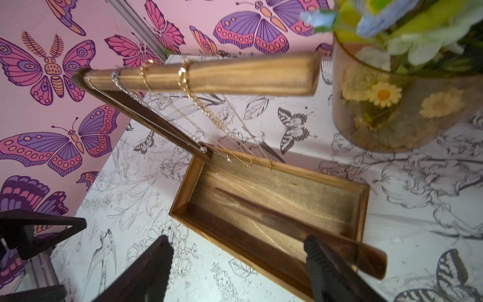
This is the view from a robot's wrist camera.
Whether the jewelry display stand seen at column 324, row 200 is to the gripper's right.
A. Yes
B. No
A.
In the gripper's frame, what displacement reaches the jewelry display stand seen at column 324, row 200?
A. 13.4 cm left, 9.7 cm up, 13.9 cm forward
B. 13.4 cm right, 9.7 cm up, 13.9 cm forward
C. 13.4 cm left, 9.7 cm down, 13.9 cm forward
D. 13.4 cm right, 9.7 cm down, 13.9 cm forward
D.
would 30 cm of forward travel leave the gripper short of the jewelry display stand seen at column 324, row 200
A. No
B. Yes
A.
